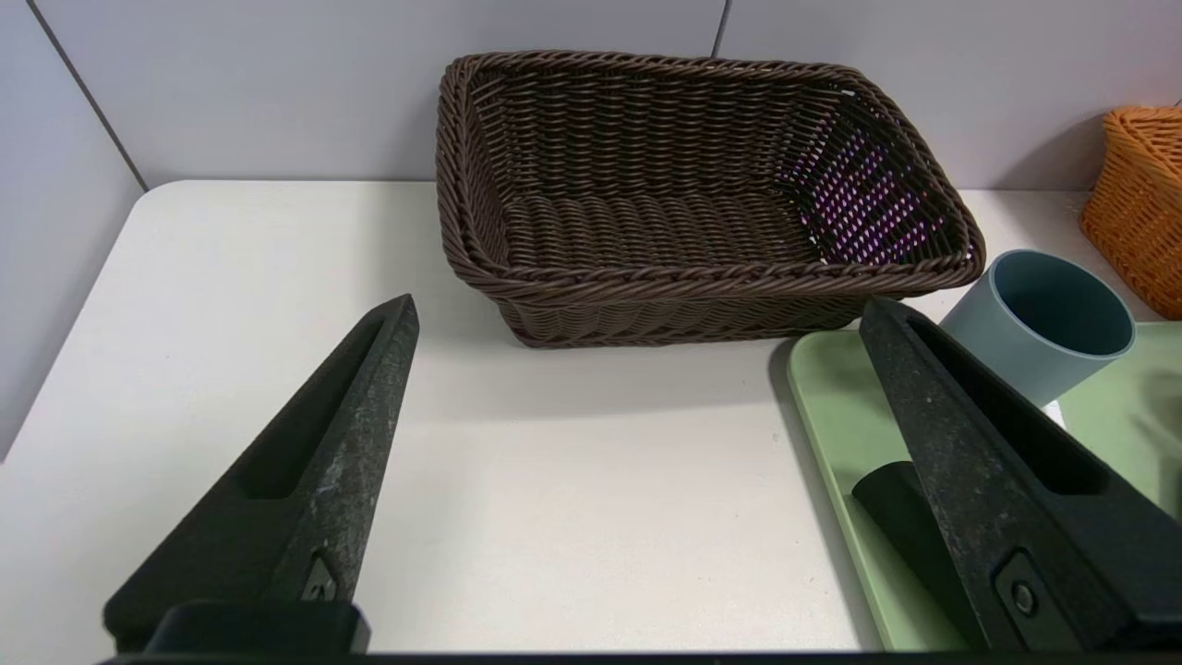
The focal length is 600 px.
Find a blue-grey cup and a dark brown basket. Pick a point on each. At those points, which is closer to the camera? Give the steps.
Blue-grey cup: pixel (1036, 301), depth ≈ 33.1 cm
Dark brown basket: pixel (691, 199), depth ≈ 45.7 cm
Comparison: 33.1 < 45.7
Answer: blue-grey cup
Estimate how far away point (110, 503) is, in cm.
29.2
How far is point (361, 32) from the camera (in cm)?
36.5
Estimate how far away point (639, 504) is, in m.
0.318
